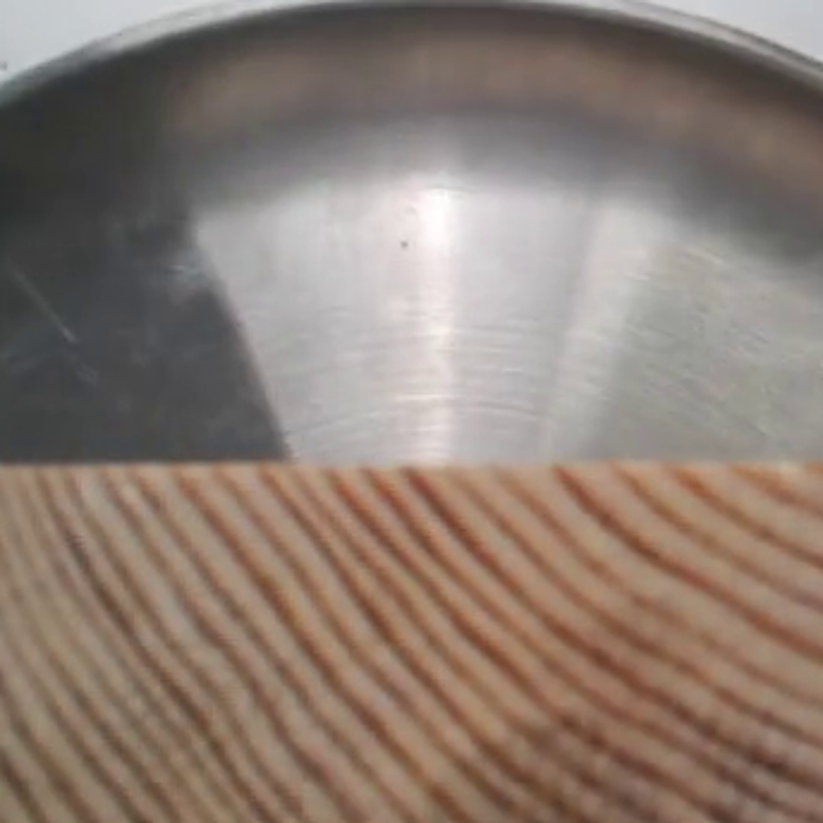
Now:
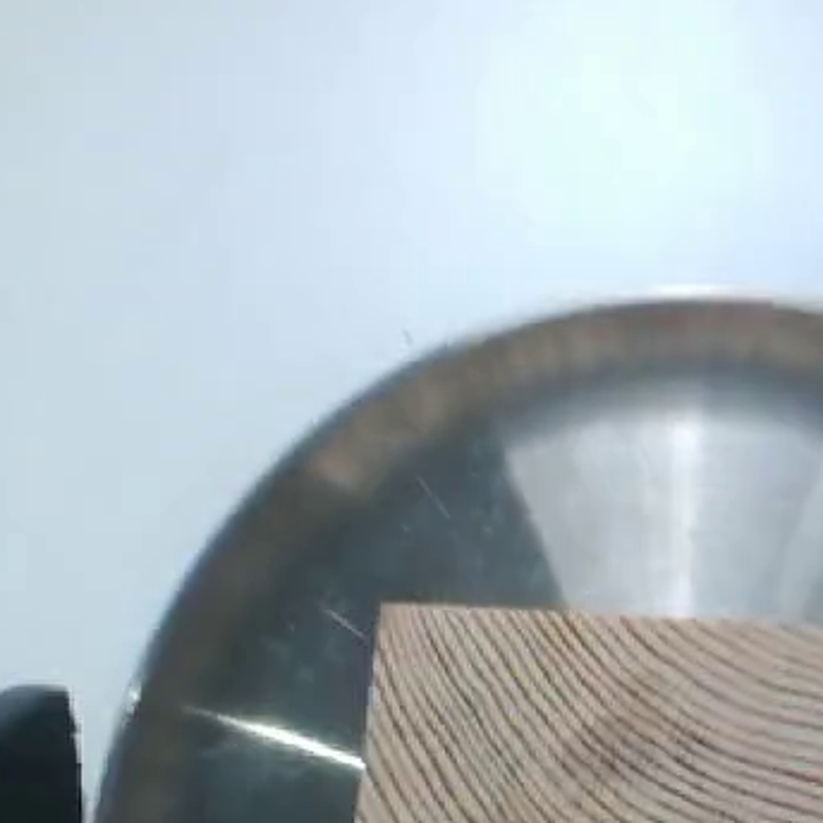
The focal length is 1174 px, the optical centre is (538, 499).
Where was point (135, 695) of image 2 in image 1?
out of view
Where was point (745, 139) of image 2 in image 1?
out of view
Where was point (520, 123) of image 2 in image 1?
out of view
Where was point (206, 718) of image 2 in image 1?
out of view
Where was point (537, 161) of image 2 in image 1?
out of view
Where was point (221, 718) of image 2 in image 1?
out of view
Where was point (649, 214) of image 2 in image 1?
out of view
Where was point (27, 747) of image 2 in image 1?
on the gripper
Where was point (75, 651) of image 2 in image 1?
out of view
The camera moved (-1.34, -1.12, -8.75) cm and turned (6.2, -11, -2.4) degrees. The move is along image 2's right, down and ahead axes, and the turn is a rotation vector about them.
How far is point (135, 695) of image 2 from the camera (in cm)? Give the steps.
In image 1: out of view, so can't triangulate
Estimated depth ≈ 28.6 cm
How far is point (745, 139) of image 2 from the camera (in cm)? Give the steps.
In image 1: out of view, so can't triangulate
Estimated depth ≈ 30.3 cm
